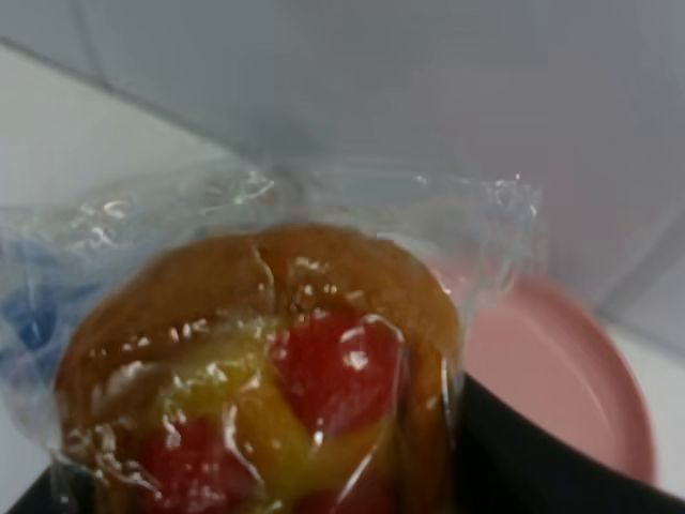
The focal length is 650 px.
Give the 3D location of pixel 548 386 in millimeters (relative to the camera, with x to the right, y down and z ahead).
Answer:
(123, 78, 398)

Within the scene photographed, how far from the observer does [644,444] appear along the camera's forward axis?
1.250 ft

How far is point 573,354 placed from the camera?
1.335ft

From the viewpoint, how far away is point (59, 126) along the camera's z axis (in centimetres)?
47.5

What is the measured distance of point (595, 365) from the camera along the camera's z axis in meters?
0.403

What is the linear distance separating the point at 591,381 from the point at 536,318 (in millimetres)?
49

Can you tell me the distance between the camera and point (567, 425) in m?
0.387

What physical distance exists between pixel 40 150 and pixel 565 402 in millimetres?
389

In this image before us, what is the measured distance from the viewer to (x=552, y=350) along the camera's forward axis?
16.08 inches

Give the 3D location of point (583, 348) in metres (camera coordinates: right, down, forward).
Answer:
(0.148, 0.056, 0.407)

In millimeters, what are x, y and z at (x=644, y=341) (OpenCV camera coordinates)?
(198, 55, 435)

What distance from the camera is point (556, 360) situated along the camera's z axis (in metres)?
0.406

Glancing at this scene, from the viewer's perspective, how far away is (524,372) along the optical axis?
40.0 centimetres

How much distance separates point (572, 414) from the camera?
0.391 metres
